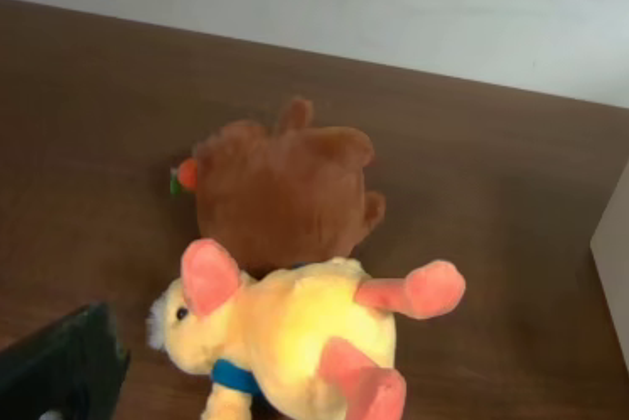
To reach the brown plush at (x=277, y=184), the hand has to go left.
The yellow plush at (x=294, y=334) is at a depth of 219 mm.
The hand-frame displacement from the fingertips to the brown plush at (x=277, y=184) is 58 mm left, 80 mm down and 179 mm forward.
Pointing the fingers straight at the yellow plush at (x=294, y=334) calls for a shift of 37 mm left and 96 mm down.
